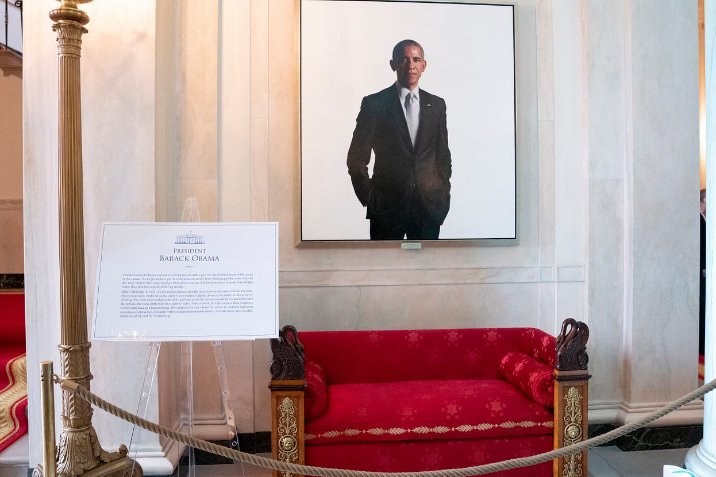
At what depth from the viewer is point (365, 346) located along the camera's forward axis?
392cm

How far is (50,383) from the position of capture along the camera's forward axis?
230 centimetres

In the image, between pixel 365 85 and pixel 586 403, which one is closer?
pixel 586 403

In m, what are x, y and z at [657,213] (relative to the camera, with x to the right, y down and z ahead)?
(2.10, -0.17, 4.26)

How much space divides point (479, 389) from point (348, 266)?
47.8 inches

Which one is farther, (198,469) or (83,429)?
(198,469)

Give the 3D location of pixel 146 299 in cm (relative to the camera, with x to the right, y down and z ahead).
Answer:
(-96, 28, 281)

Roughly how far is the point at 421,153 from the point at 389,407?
5.67ft

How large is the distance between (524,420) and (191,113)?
280 centimetres

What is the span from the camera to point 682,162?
14.0ft

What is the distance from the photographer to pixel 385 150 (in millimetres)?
4126

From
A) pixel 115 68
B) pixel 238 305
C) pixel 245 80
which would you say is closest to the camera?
pixel 238 305

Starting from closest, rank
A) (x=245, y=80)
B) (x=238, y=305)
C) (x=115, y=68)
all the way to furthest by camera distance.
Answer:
(x=238, y=305) < (x=115, y=68) < (x=245, y=80)

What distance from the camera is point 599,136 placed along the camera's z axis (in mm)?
4290

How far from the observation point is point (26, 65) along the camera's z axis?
11.2 ft

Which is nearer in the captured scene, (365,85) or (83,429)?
(83,429)

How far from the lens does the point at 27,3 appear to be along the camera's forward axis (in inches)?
133

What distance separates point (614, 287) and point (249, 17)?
315cm

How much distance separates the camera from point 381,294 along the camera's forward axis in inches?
166

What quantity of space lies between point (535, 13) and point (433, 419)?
289cm

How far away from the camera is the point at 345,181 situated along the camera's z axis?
411cm

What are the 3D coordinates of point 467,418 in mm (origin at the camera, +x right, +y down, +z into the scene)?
(591, 973, 3317)

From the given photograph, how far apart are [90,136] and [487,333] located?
2714 mm
